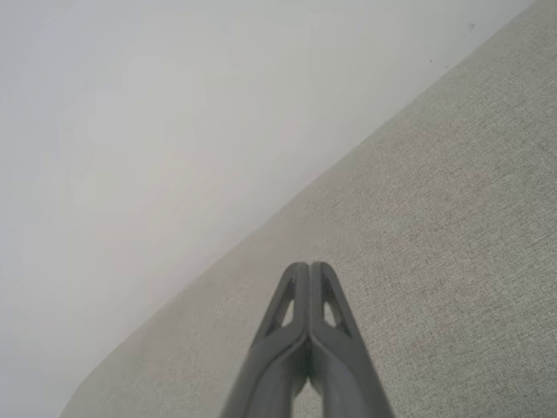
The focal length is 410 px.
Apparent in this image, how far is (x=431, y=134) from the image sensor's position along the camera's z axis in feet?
1.074

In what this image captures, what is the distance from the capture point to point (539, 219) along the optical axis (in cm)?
20.0

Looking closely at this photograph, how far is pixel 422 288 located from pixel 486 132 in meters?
0.125

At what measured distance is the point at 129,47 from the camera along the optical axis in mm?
495

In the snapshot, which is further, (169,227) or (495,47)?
(169,227)

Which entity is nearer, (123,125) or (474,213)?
(474,213)

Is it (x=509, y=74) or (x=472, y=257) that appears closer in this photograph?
(x=472, y=257)

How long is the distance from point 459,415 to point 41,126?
22.46 inches

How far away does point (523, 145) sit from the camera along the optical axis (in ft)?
0.782

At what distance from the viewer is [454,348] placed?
196 mm

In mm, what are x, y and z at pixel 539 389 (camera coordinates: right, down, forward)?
(107, 74, 158)

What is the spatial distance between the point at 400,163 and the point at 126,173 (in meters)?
0.398

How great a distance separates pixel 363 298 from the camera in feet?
0.851

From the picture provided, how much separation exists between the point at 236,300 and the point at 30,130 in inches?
14.72

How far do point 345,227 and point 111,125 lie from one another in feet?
1.197

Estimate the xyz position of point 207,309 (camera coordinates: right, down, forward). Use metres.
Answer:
(-0.076, 0.108, 0.441)

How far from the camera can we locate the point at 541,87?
10.20 inches

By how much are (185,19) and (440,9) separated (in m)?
0.318

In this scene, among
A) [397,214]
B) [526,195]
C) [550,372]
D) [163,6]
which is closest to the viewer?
[550,372]

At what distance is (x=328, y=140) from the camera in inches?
22.20

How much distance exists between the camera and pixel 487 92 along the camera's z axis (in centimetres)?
30.6

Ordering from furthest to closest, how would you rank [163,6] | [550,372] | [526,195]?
[163,6], [526,195], [550,372]

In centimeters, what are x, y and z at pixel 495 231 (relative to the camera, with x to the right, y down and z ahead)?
(12.0, 1.2, 21.7)
